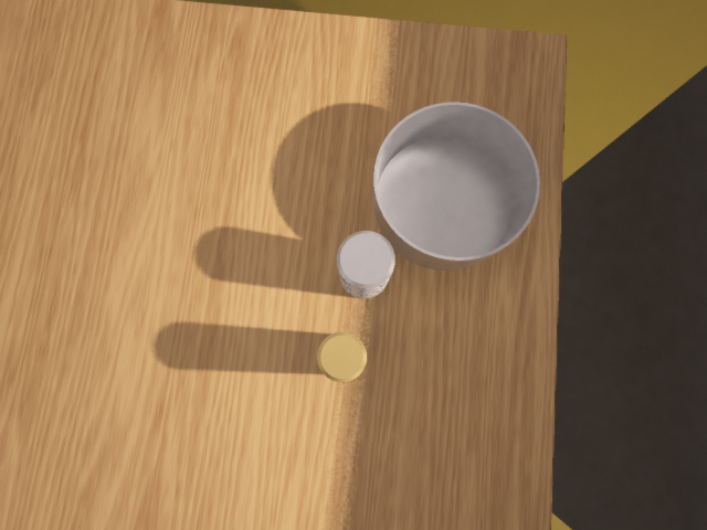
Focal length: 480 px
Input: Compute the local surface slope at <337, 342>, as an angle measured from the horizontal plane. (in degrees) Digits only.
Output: 1
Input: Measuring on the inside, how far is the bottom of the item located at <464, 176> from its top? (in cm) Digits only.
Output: 9
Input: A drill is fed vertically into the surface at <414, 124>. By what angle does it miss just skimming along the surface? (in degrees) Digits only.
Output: 1
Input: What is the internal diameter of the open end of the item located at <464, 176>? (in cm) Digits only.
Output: 19
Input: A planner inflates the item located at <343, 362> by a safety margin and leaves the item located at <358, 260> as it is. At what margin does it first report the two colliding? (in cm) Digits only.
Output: 5
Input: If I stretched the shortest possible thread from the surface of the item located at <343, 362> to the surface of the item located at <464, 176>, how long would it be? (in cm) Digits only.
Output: 13
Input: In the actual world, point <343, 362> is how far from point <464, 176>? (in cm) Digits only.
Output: 33
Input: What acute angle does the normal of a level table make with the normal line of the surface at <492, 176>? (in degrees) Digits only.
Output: 0
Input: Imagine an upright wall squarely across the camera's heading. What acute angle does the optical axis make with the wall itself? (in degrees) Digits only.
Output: 10
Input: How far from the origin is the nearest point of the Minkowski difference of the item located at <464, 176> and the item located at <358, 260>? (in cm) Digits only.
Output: 2
